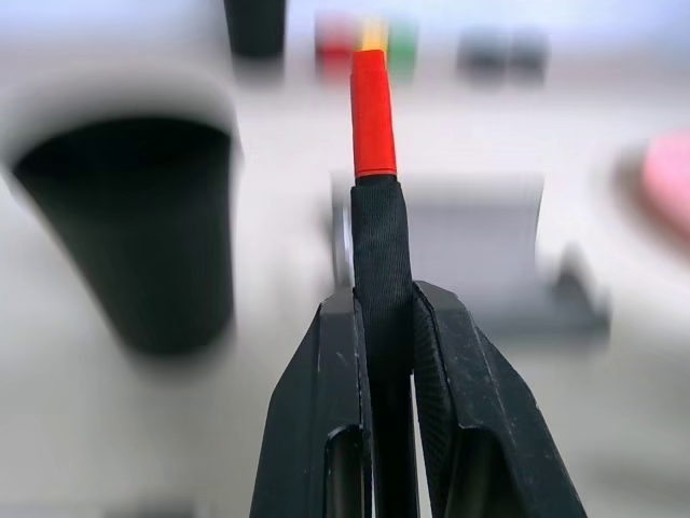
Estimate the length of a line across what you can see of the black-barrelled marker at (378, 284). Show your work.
Physical size ≈ 1.3 cm
Opposite edges: (354, 285), (411, 283)
Size in the image = √((411 − 354)² + (285 − 283)²) = 57 px
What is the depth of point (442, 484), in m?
0.06
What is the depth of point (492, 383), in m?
0.07
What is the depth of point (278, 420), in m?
0.06
